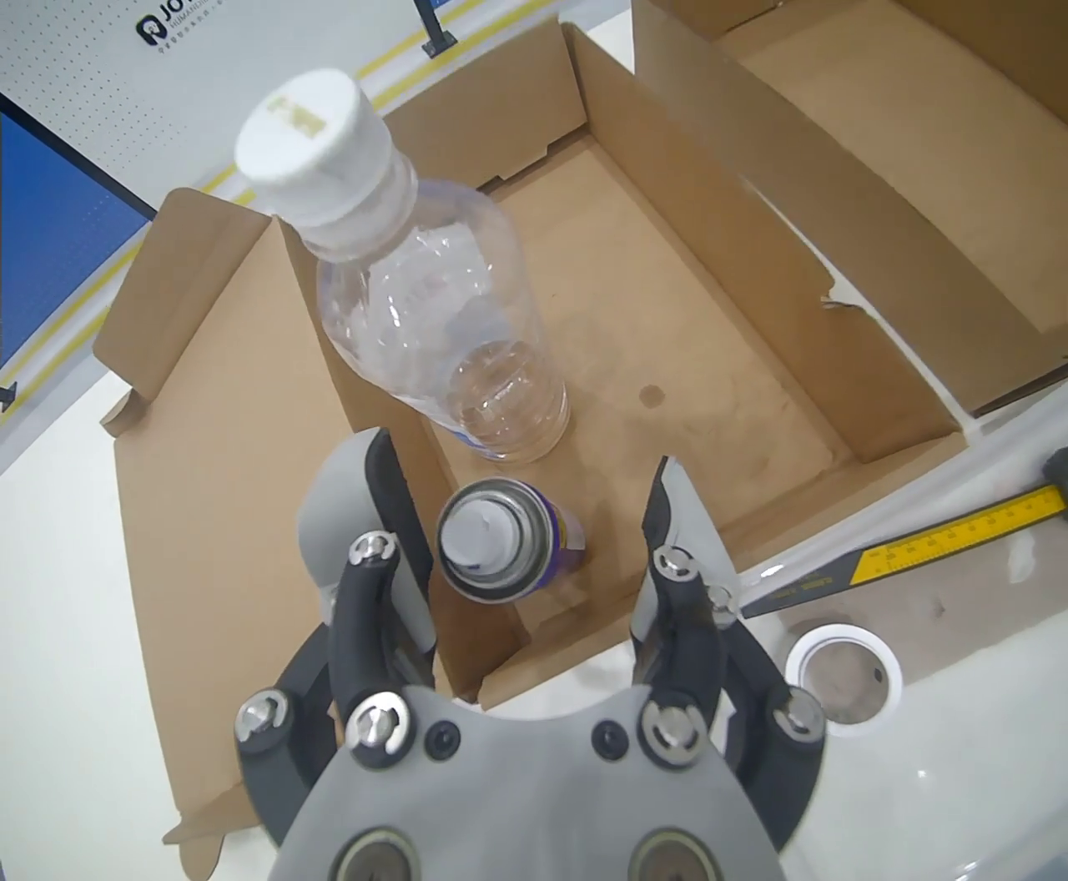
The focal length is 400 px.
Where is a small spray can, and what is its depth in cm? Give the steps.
Position in the image: (501, 544)
Edge pixels: (479, 482), (534, 591)
Size in the image = √((534 - 479)² + (591 - 482)²) = 122 px
Actual size ≈ 4.0 cm
Depth = focal length · actual size / size in the image = 400 · 4.0 / 122 = 13.1 cm
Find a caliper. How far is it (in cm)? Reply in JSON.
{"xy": [942, 534], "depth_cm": 17.3}
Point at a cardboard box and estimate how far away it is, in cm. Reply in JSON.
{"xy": [667, 333], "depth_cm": 23.5}
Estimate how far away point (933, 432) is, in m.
0.145
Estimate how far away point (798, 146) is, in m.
0.190
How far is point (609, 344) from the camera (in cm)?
24.2
